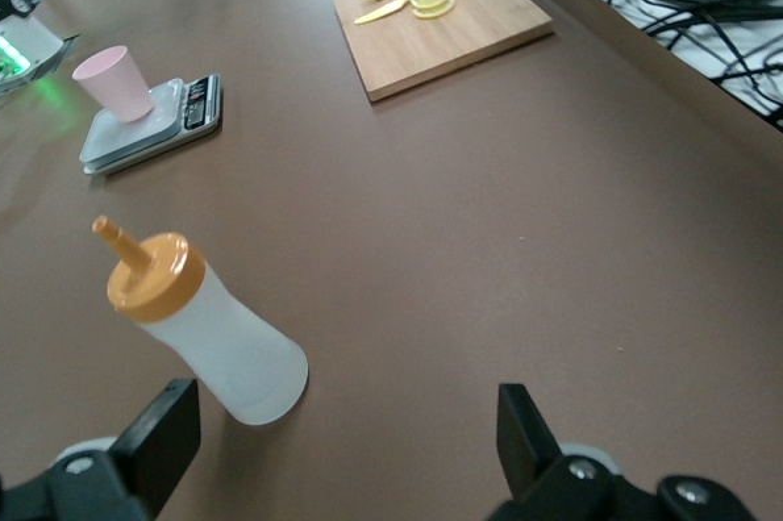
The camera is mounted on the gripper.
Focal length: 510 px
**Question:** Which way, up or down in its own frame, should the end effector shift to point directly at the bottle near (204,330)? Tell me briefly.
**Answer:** It's down.

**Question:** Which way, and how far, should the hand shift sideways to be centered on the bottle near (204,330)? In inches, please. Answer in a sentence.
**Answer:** Compared with the fingertips, the bottle near (204,330) sits off to the side by 3.9 inches left.

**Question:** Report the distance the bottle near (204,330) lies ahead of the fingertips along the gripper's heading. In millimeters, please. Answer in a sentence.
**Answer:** Depth-wise, along the approach, the bottle near (204,330) lies in front of the fingers by 147 millimeters.

